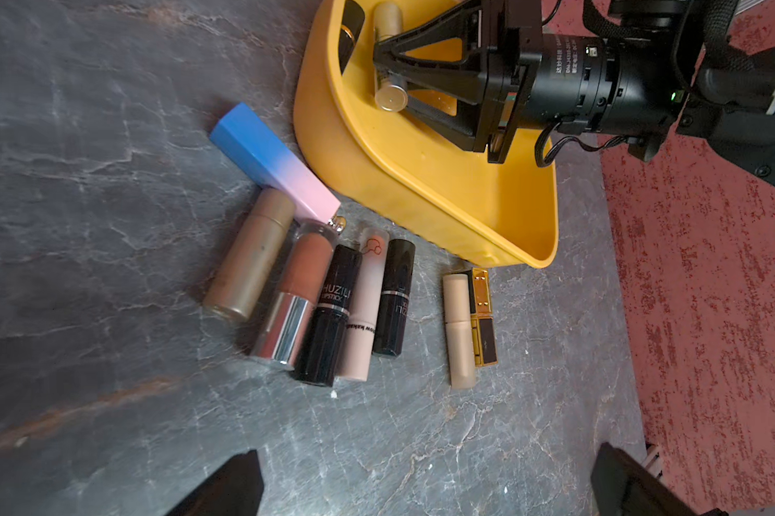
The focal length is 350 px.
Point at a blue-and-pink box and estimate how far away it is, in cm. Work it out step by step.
Pixel: (273, 159)
Edge pixels: (259, 186), (292, 152)
Size in pixels = √((292 − 259)² + (186 − 152)²) = 47 px
Physical size ≈ 2.5 cm
Distance = focal length × physical size ÷ size in pixels = 350 × 2.5 ÷ 47 = 18.6 cm
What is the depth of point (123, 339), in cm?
14.5
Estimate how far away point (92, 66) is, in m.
0.153
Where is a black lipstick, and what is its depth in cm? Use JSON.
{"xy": [351, 29], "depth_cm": 24.0}
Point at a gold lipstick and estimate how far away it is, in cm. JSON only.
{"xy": [389, 18], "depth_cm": 25.7}
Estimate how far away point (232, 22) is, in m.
0.203
